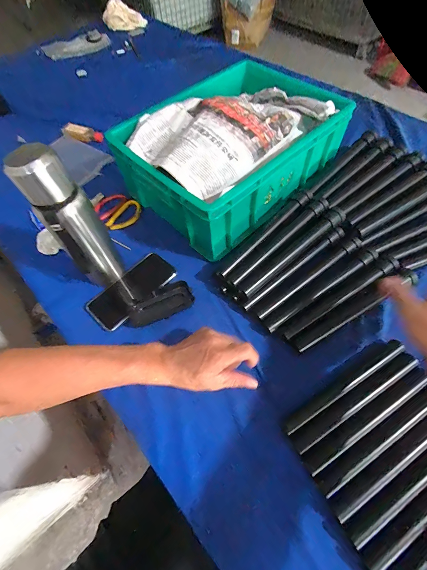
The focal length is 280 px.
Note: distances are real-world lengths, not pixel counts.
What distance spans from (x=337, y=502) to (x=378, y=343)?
22.3 centimetres

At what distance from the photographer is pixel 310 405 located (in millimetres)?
386

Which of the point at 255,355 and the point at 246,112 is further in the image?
the point at 246,112

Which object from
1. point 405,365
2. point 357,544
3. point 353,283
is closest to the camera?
point 357,544

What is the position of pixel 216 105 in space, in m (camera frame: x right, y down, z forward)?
(0.007, -0.345, 0.531)

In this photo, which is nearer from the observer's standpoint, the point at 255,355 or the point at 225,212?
the point at 255,355

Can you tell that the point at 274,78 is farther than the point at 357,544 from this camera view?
Yes

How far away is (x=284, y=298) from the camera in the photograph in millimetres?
471

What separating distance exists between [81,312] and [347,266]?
50.1cm

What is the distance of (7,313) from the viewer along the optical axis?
119.0 cm

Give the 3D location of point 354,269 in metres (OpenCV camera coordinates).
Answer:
(0.249, -0.027, 0.488)

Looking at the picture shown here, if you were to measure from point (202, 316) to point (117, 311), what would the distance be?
15.0 centimetres

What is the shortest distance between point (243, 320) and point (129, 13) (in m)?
1.401

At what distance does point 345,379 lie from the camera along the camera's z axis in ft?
1.319

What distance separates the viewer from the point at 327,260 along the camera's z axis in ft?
1.648

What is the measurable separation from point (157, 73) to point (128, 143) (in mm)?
718

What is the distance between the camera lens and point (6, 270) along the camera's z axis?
3.742 feet

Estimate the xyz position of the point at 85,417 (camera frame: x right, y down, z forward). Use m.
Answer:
(-0.476, 0.493, 1.027)

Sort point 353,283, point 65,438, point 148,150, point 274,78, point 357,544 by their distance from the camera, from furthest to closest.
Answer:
point 65,438 → point 274,78 → point 148,150 → point 353,283 → point 357,544

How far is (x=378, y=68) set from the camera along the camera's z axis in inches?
82.61

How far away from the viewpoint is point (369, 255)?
49.7cm

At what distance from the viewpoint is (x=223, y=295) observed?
0.492 metres

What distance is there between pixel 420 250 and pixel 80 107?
4.048ft
